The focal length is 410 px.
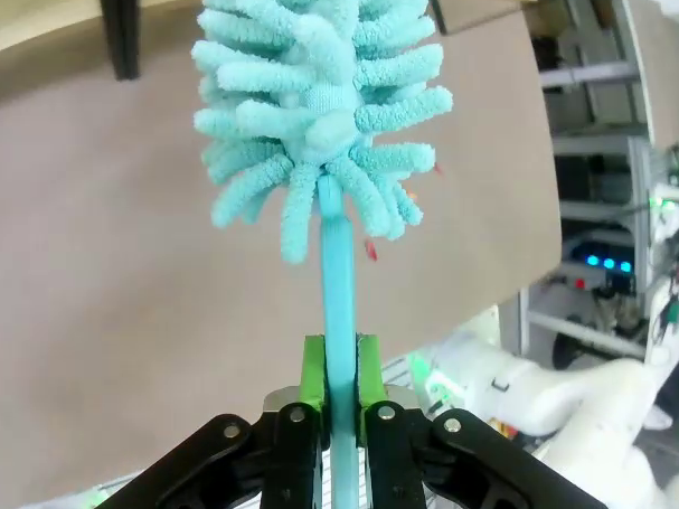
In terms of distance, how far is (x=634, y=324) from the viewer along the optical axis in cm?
213.1

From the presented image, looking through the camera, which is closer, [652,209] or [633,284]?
[652,209]

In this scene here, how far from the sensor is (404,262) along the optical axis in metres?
0.506

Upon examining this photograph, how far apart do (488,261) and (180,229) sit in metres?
0.428

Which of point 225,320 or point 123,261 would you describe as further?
point 225,320

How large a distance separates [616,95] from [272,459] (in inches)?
124.28

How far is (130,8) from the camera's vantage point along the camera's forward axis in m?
0.186

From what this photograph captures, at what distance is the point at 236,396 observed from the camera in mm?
429

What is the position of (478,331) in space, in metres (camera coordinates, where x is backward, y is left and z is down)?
(-0.751, -0.270, 0.150)

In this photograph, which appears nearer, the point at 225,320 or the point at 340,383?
the point at 340,383

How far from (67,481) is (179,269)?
0.298 metres

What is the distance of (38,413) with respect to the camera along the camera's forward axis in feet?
1.067

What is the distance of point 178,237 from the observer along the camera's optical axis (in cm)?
37.9

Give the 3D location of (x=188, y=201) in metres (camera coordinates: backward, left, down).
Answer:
(-0.378, 0.148, -0.052)

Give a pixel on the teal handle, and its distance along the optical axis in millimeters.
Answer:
[335,274], 117 millimeters

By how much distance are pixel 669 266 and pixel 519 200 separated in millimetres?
1365

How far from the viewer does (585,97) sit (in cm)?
204.3

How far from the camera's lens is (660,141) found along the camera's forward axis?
105.2 centimetres
